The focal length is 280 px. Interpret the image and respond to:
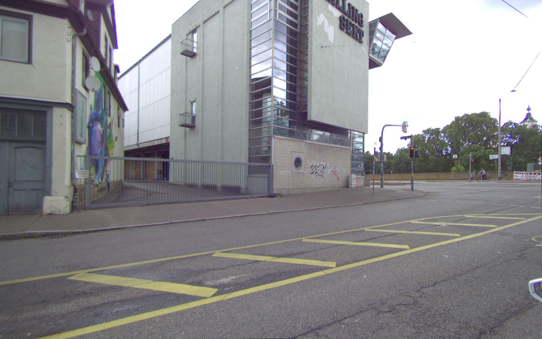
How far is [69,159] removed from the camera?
1001cm

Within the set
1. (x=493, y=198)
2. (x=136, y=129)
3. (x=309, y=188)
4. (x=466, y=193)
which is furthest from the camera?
(x=136, y=129)

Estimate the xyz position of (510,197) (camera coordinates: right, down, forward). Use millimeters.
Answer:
(11819, 1212, 13828)

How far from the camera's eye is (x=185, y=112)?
2539 cm

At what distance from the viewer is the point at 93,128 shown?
13752mm

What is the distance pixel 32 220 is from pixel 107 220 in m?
1.94

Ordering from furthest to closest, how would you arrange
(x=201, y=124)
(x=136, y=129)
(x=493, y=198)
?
(x=136, y=129) → (x=201, y=124) → (x=493, y=198)

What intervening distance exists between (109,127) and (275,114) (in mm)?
10635

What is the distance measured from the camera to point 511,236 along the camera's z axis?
250 inches

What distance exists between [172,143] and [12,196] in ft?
60.1

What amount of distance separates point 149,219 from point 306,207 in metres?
6.20

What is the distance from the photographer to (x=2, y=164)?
8.95 meters

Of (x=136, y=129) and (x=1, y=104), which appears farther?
(x=136, y=129)

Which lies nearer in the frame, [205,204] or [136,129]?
[205,204]

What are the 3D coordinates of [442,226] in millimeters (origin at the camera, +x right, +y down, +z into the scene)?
(4505, 1404, 7388)

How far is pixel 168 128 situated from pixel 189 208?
1899cm

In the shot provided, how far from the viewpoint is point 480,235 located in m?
6.46

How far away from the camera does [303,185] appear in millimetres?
19849

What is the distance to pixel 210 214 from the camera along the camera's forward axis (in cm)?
984

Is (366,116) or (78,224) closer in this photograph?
(78,224)

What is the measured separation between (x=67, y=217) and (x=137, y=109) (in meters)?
33.5

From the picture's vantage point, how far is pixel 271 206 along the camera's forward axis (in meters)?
12.1

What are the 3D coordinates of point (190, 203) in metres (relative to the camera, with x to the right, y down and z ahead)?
(-3.62, 1.35, 12.16)
